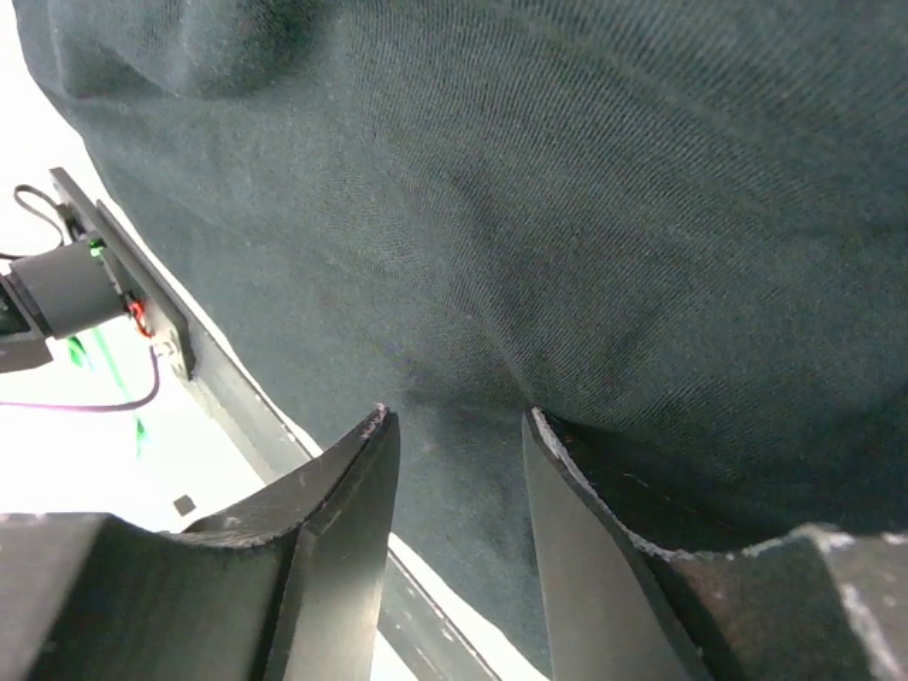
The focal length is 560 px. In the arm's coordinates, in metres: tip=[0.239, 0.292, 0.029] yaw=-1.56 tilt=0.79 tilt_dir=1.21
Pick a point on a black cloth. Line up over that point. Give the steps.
Black cloth: at (568, 185)
Going straight down, the gripper lands at: (462, 414)
Error right in the picture ≈ 0.028 m
Error up in the picture ≈ 0.070 m
Picture right, in the arm's axes = (cos(yaw), sin(yaw)) = (cos(-1.56), sin(-1.56)) = (0.011, -1.000)
Picture up, in the arm's axes = (-sin(yaw), cos(yaw)) = (1.000, 0.011)
Move = error right × picture right + error up × picture up = 0.028 × (0.011, -1.000) + 0.070 × (1.000, 0.011) = (0.070, -0.027) m
Target = tip + move = (0.239, 0.292) + (0.070, -0.027) = (0.309, 0.265) m
Length of the move = √(0.070² + (-0.027)²) = 0.075 m
Lined up already (within 0.02 m)? 0.075 ≥ 0.02, so no
